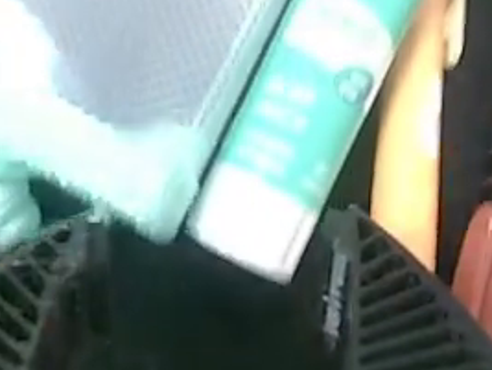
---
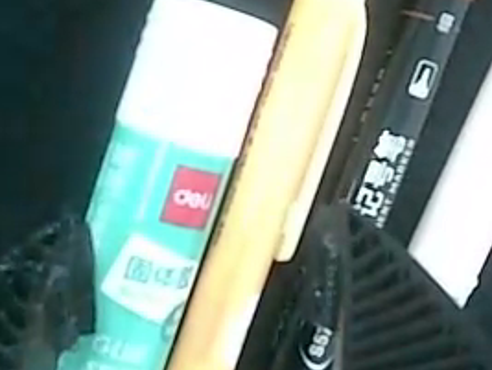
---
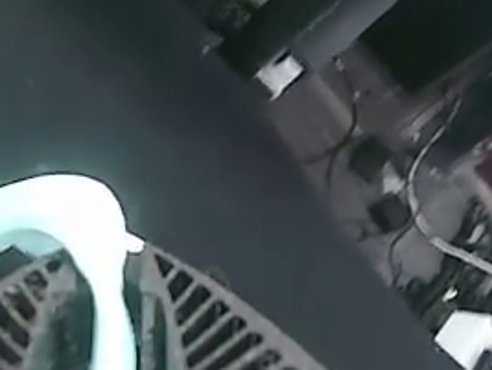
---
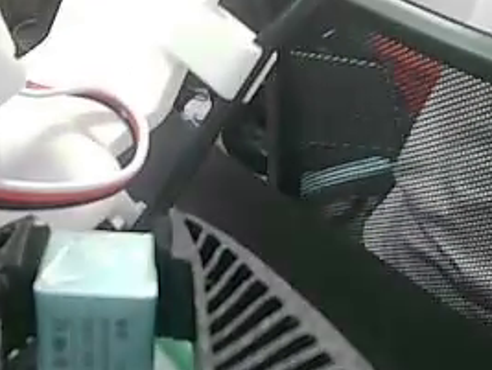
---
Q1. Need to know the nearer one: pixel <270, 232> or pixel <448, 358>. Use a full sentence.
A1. Of pixel <448, 358> and pixel <270, 232>, the one nearer the lens is pixel <448, 358>.

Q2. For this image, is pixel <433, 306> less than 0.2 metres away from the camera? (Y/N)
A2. N

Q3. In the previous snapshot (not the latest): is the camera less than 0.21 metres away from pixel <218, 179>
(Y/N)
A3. N

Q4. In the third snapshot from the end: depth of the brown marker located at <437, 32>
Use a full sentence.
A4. The z-distance from the camera to the brown marker located at <437, 32> is 0.135 metres.

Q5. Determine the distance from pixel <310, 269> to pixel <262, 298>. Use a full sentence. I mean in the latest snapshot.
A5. Going straight from pixel <310, 269> to pixel <262, 298> covers 0.418 metres.

